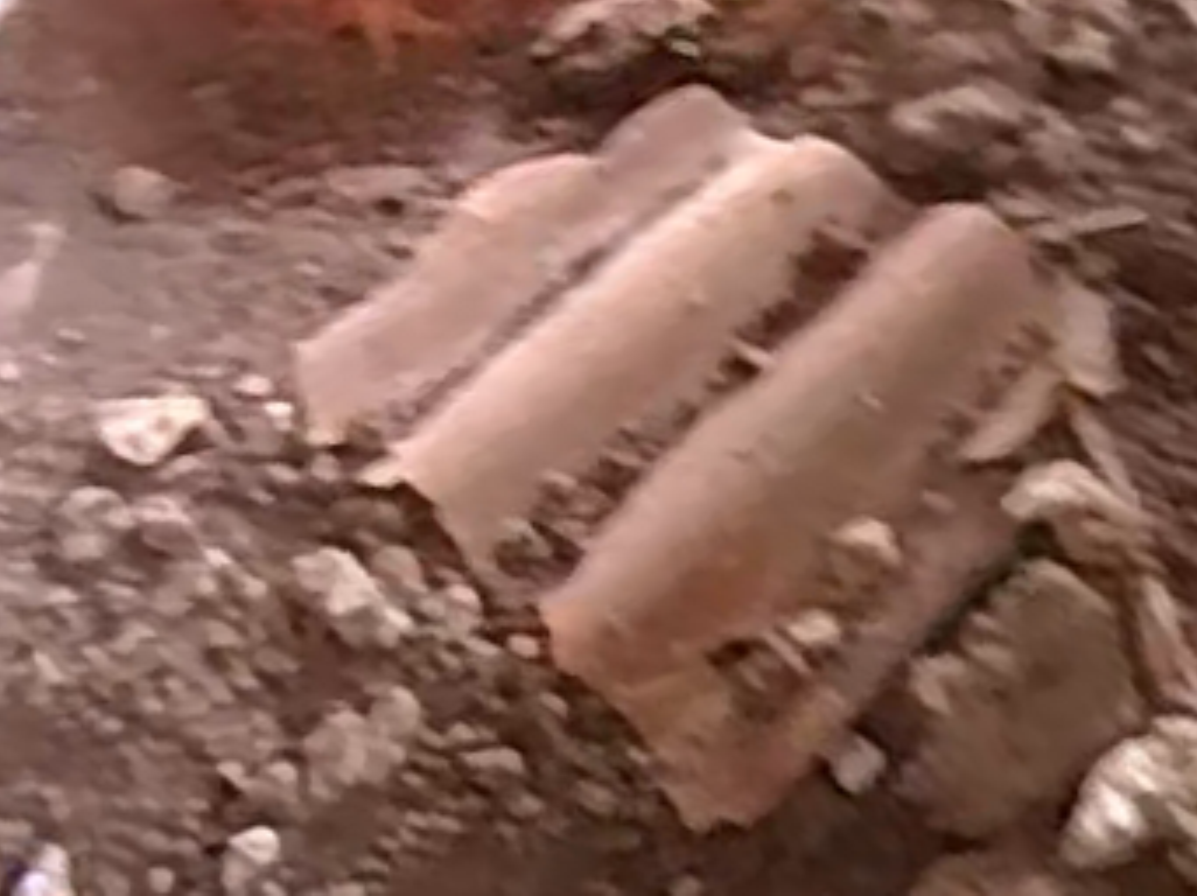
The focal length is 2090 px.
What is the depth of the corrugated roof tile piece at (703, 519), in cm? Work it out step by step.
Edge pixels: (464, 190), (914, 649)
True size: about 23.6 cm
Apparent size = sqrt((914 - 464)^2 + (649 - 190)^2) = 643 px
Distance = focal length * true size / apparent size = 2090 * 23.6 / 643 = 76.7 cm
